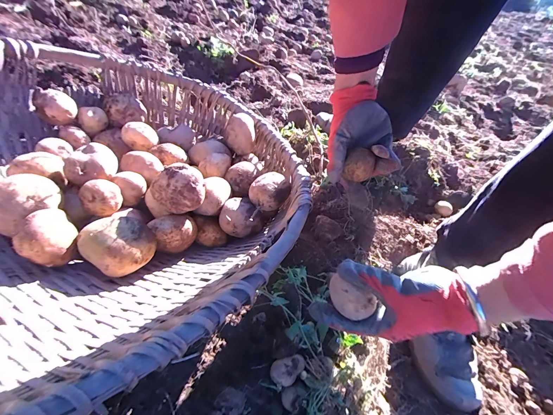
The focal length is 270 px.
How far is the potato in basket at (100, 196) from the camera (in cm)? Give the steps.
Edge pixels: (79, 198), (123, 198)
Real size ≈ 5.4 cm
Size in the image = 123 - 79 = 44 px
Depth = focal length × real size / size in the image = 270 × 5.4 / 44 = 33.1 cm
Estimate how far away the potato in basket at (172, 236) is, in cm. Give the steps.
Edge pixels: (147, 226), (197, 226)
Real size ≈ 6.5 cm
Size in the image = 197 - 147 = 50 px
Depth = focal length × real size / size in the image = 270 × 6.5 / 50 = 35.1 cm
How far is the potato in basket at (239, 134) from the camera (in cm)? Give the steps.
Edge pixels: (239, 112), (239, 155)
Real size ≈ 7.8 cm
Size in the image = 155 - 112 = 43 px
Depth = focal length × real size / size in the image = 270 × 7.8 / 43 = 49.0 cm
